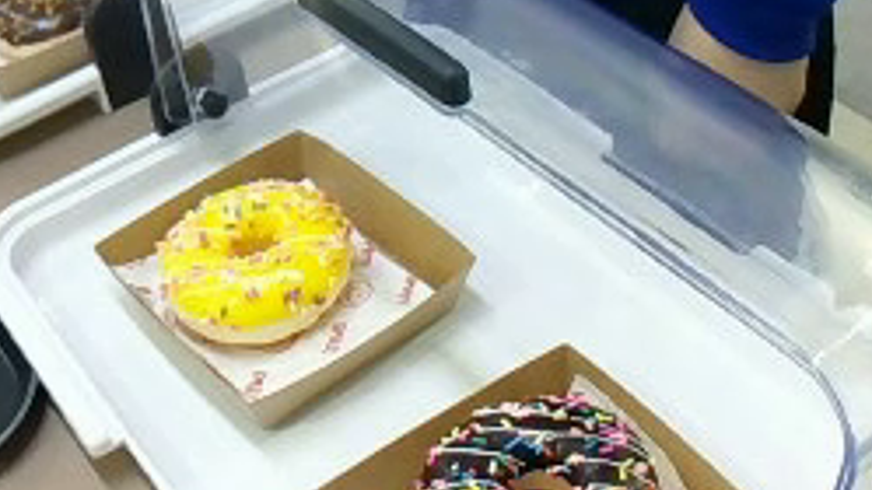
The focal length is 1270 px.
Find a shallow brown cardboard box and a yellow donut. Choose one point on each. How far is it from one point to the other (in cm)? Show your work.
Shallow brown cardboard box: pixel (383, 218), depth ≈ 60.9 cm
Yellow donut: pixel (257, 257), depth ≈ 59.2 cm
Offset in the image plane ≈ 6.3 cm
Depth offset = 60.9 - 59.2 = 1.7 cm
Total distance = sqrt(offset in the image plane^2 + depth offset^2) = sqrt(6.3^2 + 1.7^2) = 6.5 cm
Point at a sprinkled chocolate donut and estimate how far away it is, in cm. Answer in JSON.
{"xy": [569, 449], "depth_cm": 46.8}
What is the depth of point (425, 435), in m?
0.498
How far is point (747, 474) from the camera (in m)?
0.476
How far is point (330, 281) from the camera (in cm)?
57.7
